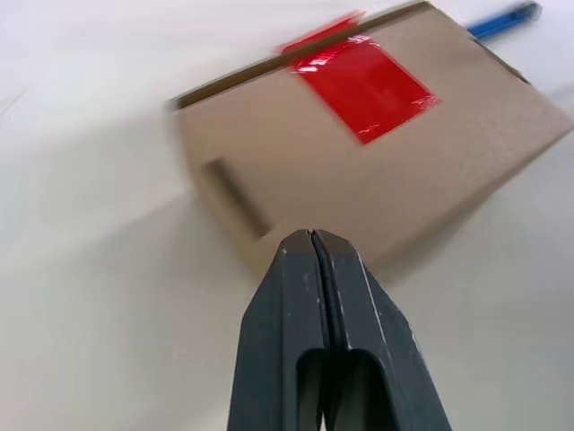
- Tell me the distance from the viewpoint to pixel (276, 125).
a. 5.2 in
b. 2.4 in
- a
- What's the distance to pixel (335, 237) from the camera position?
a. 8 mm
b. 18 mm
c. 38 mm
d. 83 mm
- d
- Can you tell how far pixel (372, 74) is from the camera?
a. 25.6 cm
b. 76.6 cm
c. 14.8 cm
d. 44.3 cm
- c
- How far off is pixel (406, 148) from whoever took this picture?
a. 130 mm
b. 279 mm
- a
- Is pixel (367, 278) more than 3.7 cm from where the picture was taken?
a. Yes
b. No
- a
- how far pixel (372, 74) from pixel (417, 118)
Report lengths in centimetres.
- 2.8 cm
